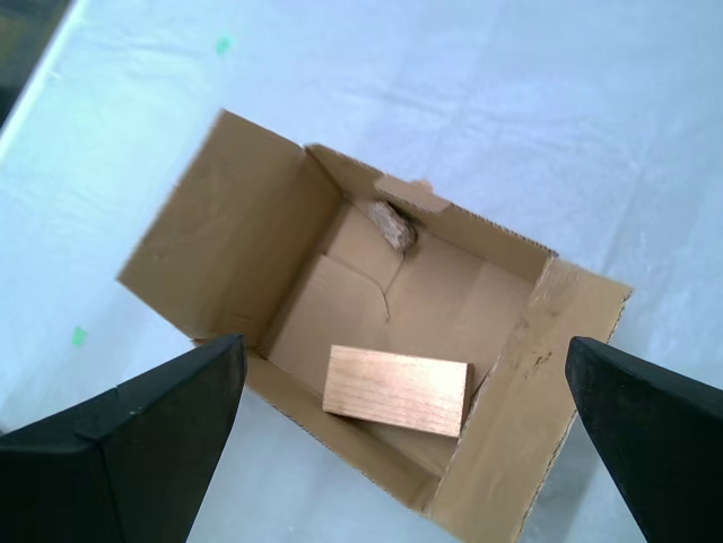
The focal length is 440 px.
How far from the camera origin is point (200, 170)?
0.34m

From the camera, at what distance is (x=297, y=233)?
43.9cm

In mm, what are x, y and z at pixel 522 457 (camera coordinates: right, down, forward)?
(86, 103, 243)

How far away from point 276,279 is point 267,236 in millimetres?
60

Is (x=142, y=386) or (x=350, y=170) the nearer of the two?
(x=142, y=386)

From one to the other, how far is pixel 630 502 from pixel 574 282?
20.7cm

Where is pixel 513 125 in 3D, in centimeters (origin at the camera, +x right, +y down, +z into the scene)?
(14.9, -15.5, 44.9)

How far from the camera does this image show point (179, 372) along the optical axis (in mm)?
80

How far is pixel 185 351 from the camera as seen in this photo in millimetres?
502

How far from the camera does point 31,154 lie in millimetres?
672

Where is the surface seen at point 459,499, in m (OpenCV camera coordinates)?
(0.056, 0.141, 0.270)

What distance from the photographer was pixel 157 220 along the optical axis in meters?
0.33

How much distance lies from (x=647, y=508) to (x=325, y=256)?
0.41 meters

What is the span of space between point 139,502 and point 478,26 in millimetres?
550

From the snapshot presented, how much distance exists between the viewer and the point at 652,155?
1.313 feet

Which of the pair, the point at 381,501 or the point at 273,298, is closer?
the point at 381,501

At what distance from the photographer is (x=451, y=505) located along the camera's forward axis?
0.897ft

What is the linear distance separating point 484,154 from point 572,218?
0.11 metres

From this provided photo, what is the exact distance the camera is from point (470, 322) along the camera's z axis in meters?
0.41

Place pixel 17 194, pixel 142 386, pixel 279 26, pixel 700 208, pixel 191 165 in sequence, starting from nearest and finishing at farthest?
pixel 142 386 → pixel 191 165 → pixel 700 208 → pixel 279 26 → pixel 17 194

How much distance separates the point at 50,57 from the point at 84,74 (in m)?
0.09

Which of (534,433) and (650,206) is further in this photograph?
(650,206)

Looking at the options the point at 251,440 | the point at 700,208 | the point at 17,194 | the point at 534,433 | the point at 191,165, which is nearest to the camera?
the point at 534,433
